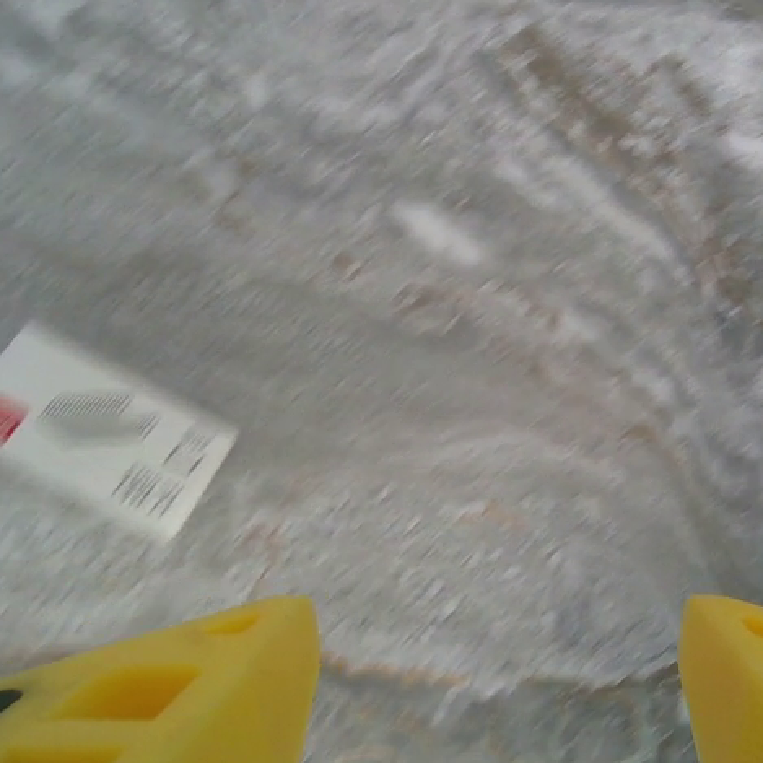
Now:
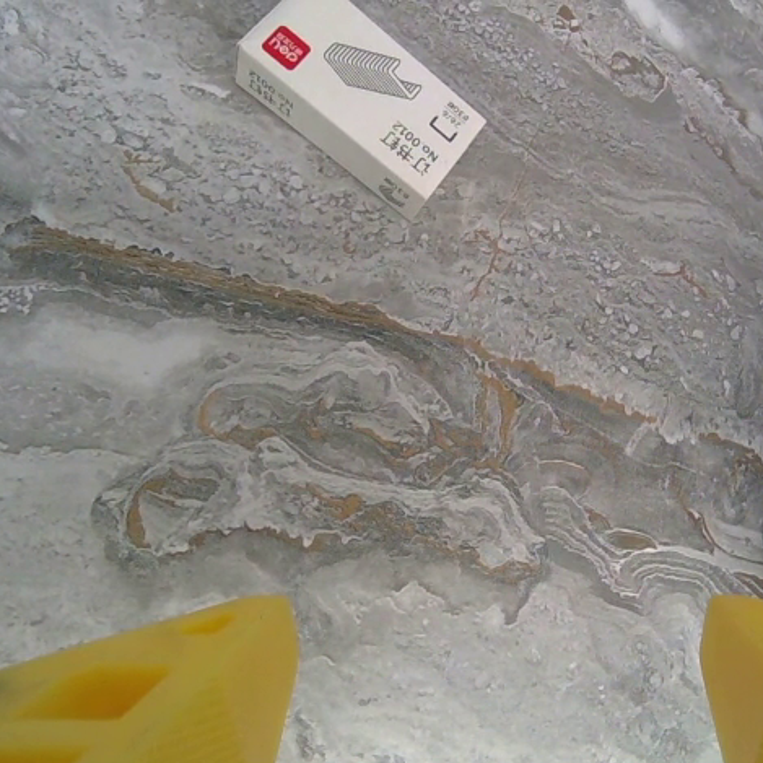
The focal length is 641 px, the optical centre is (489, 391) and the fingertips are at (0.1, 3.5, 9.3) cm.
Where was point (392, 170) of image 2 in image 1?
[129, 519]
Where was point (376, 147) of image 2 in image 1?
[109, 499]
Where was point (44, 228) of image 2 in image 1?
out of view
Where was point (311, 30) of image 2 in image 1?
[29, 388]
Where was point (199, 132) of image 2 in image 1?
out of view
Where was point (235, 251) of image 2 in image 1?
out of view
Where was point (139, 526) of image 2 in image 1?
out of view
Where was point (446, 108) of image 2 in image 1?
[187, 434]
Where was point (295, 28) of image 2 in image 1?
[9, 391]
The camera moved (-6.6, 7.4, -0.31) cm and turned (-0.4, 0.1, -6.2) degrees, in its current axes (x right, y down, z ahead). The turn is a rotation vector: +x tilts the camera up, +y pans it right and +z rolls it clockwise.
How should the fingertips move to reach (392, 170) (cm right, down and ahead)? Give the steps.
In image 1: (129, 519)
Lens distortion: small
Without the rotation = (129, 519) rotated by (0.4, -0.1, 6.2) degrees = (116, 475)
Disparity in y = 475 - 170 = 305 px
Pixels from centre = 475 - 391 = 84 px
Depth = (focal length * move down - pixels from centre * move ahead) / disparity = (641 * 7.4 - 84 * (-0.31)) / 305 = (4743.4 - (-26.04)) / 305 = 4769.44 / 305 = 15.6 cm
Right of the camera = (x - centre x) * depth / focal length = (392 - 489) * 15.6 / 641 = -2.4 cm
Down from the camera = (y - centre y) * depth / focal length = (170 - 391) * 15.6 / 641 = -5.4 cm
From the fingertips = (right, down, depth) - fingertips = (-2.4, -5.4, 15.6) - (0.1, 3.5, 9.3) = (-2.5, -8.9, 6.3) cm
Between the fingers? no
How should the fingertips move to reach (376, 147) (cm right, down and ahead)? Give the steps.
In image 1: (109, 499)
Lens distortion: small
Without the rotation = (109, 499) rotated by (0.4, -0.1, 6.2) degrees = (99, 453)
Disparity in y = 453 - 147 = 306 px
Pixels from centre = 453 - 391 = 62 px
Depth = (focal length * move down - pixels from centre * move ahead) / disparity = (641 * 7.4 - 62 * (-0.31)) / 306 = (4743.4 - (-19.22)) / 306 = 4762.62 / 306 = 15.6 cm
Right of the camera = (x - centre x) * depth / focal length = (376 - 489) * 15.6 / 641 = -2.8 cm
Down from the camera = (y - centre y) * depth / focal length = (147 - 391) * 15.6 / 641 = -5.9 cm
From the fingertips = (right, down, depth) - fingertips = (-2.8, -5.9, 15.6) - (0.1, 3.5, 9.3) = (-2.9, -9.4, 6.3) cm
Between the fingers? no
